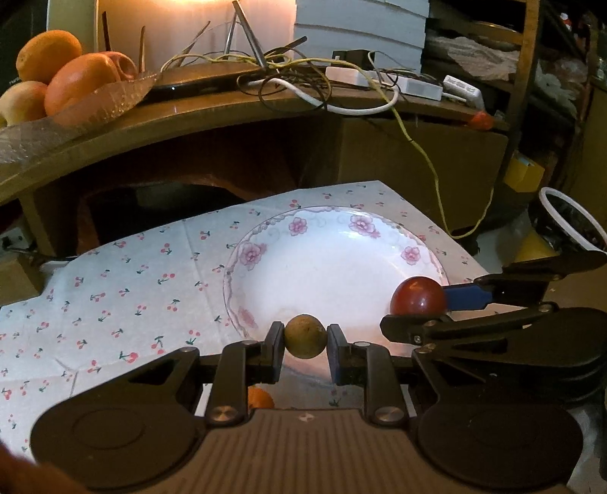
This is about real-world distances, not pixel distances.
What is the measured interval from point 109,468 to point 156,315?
20.7 cm

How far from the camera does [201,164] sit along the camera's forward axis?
13.08 inches

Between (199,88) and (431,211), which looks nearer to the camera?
(199,88)

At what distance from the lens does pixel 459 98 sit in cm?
49.1

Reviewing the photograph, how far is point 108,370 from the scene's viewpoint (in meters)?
0.175

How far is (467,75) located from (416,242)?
59.4cm

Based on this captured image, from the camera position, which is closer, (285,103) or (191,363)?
(191,363)

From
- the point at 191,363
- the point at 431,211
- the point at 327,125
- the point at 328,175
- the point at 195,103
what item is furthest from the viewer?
the point at 431,211

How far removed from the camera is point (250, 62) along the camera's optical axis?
384mm

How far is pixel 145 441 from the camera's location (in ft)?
0.140

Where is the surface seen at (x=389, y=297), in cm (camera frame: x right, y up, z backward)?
(7.3, -3.0, -23.6)

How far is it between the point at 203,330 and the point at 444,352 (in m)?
0.180

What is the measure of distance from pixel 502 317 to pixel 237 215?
0.933 feet

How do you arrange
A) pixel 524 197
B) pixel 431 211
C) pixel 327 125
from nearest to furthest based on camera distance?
pixel 327 125
pixel 431 211
pixel 524 197

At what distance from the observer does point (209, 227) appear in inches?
12.00

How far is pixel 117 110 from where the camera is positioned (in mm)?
207

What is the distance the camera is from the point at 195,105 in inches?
9.87

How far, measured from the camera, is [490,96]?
1.778ft

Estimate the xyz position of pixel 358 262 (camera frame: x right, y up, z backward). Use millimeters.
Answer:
(50, 1, -263)

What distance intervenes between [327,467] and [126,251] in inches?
12.26

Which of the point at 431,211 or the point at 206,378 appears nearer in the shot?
the point at 206,378

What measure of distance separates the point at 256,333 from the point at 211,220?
176 millimetres

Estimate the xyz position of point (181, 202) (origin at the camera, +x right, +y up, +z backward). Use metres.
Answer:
(-0.176, 0.086, -0.369)
